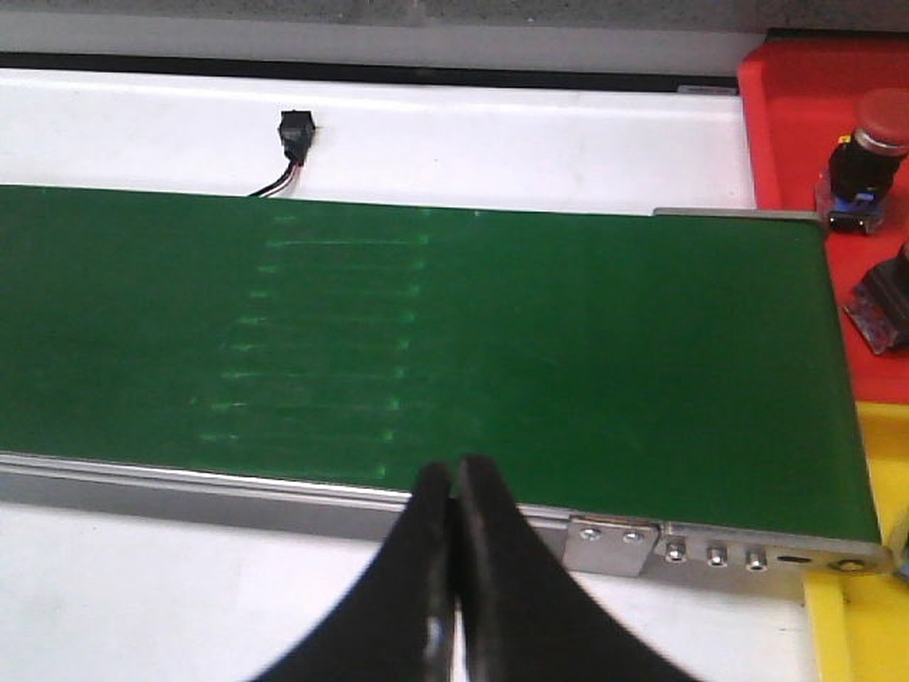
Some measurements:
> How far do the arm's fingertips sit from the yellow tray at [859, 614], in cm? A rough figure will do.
27 cm.
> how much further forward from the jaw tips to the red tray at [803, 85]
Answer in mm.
386 mm.
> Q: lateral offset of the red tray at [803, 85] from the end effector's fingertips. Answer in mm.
Right by 223 mm.
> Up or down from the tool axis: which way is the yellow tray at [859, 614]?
Down.
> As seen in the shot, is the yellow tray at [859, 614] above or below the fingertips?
Below.
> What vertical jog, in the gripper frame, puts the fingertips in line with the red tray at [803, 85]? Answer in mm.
Up by 55 mm.
